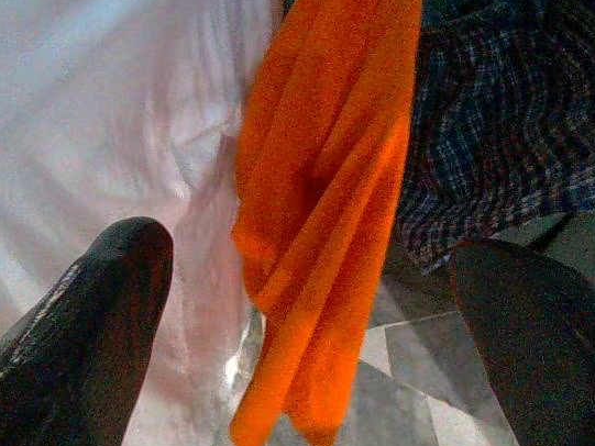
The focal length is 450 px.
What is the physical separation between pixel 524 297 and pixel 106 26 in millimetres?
188

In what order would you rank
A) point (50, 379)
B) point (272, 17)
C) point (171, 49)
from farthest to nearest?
1. point (272, 17)
2. point (171, 49)
3. point (50, 379)

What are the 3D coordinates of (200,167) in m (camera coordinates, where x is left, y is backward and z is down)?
(0.073, -0.335, -0.042)

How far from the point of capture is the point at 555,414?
0.225 ft

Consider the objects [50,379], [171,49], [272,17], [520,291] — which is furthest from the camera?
[272,17]

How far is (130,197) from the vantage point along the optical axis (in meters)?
0.244

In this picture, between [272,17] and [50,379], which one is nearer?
[50,379]

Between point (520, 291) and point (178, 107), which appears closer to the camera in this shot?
point (520, 291)

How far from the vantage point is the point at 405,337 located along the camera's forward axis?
2.819 ft

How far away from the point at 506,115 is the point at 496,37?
0.072 metres

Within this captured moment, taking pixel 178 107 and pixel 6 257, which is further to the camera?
pixel 178 107

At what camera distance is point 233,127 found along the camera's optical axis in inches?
14.19

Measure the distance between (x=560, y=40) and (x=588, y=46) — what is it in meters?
0.029

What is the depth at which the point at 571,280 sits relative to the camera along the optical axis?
75 mm

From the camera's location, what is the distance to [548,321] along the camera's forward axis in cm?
7.1

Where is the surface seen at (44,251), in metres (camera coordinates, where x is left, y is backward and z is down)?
(0.104, -0.179, 0.011)

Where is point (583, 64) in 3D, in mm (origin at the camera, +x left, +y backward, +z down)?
(-223, -352, -124)

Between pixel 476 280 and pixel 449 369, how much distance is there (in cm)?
82.9

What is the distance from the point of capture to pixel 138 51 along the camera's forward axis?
8.61 inches

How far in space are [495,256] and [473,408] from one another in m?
0.834

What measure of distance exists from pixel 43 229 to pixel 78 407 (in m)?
0.142

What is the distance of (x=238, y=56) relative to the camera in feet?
1.148

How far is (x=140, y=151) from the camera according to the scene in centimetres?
24.6
